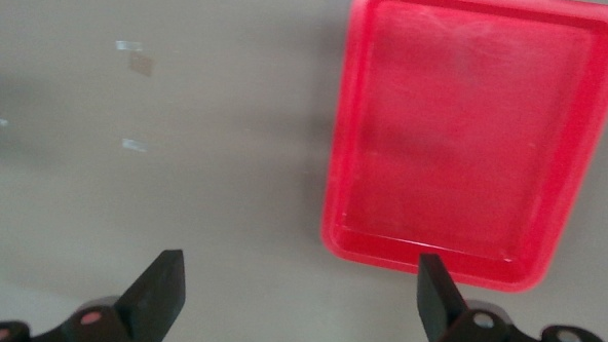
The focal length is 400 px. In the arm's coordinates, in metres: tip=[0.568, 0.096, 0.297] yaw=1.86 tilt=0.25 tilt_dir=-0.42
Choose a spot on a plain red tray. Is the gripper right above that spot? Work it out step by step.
Plain red tray: pixel (478, 91)
Where the gripper would land: (361, 92)
Offset right in the image ≈ 0.125 m
Offset up in the image ≈ 0.002 m
Image right, in the arm's axes = (cos(yaw), sin(yaw)) = (cos(1.86), sin(1.86)) = (-0.285, 0.958)
Image up, in the arm's axes = (-sin(yaw), cos(yaw)) = (-0.958, -0.285)
Move = offset right · image right + offset up · image up = 0.125 · (-0.285, 0.958) + 0.002 · (-0.958, -0.285) = (-0.038, 0.119) m
Target = tip + move = (0.568, 0.096) + (-0.038, 0.119) = (0.530, 0.215) m
Distance to move = √((-0.038)² + 0.119²) = 0.125 m
Lined up (within 0.02 m)? 0.125 ≥ 0.02, so no
